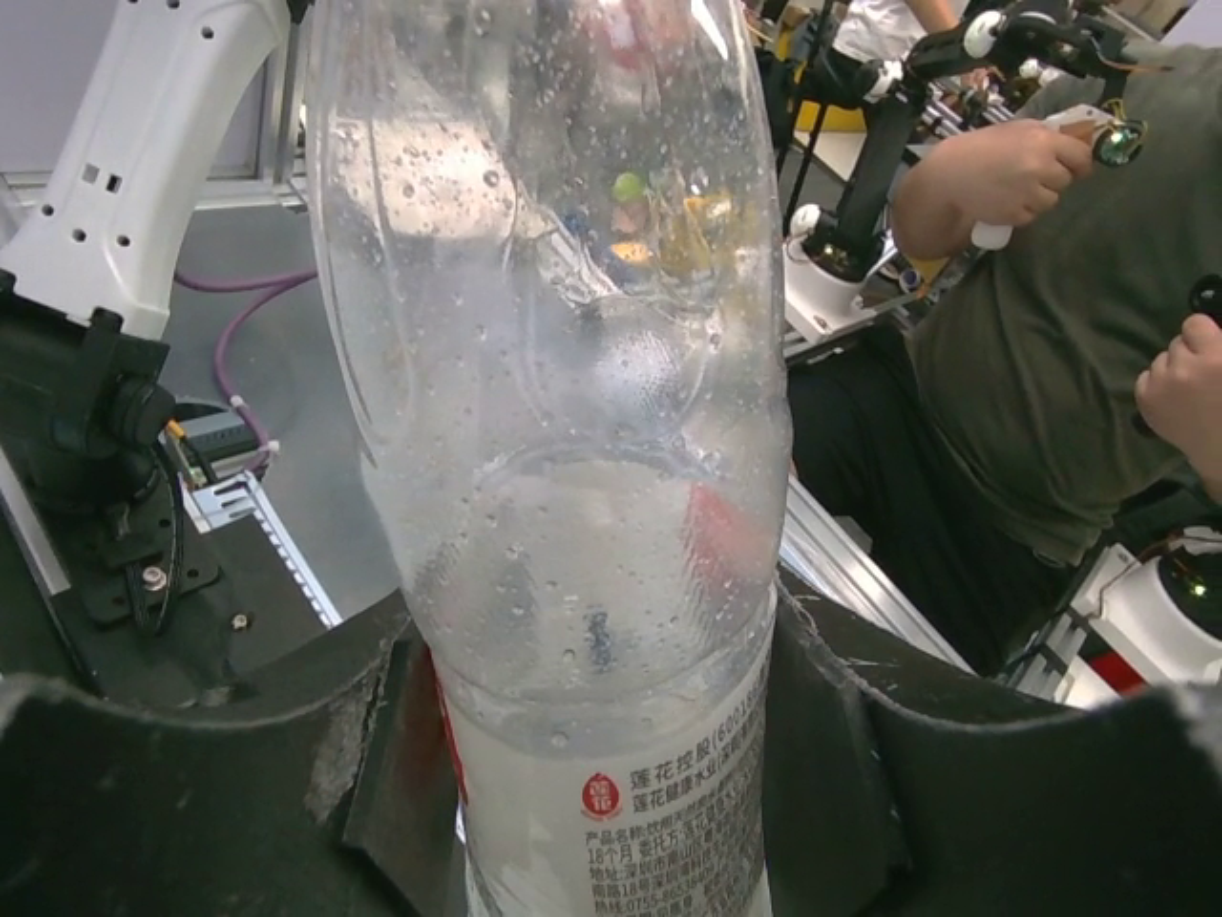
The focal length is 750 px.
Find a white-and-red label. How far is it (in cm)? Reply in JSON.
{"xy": [640, 826], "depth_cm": 9.3}
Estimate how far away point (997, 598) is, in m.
0.927
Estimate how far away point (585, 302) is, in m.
0.079
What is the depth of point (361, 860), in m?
0.078
